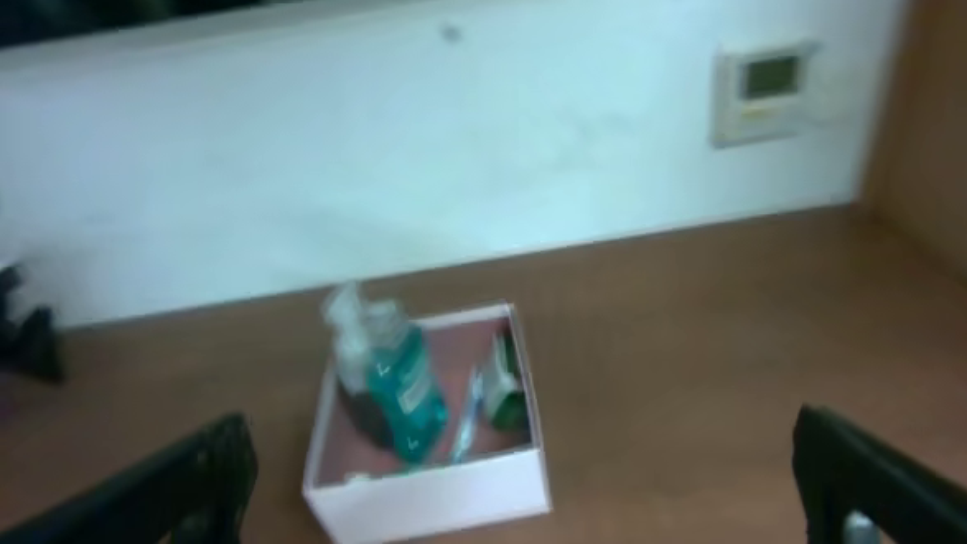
does the mouthwash bottle at (391, 398) fall within 20 cm of gripper tips no
